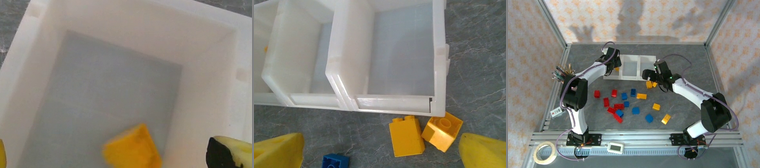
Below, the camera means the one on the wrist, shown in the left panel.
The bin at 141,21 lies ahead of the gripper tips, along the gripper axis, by 90 mm.
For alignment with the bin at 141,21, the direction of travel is right.
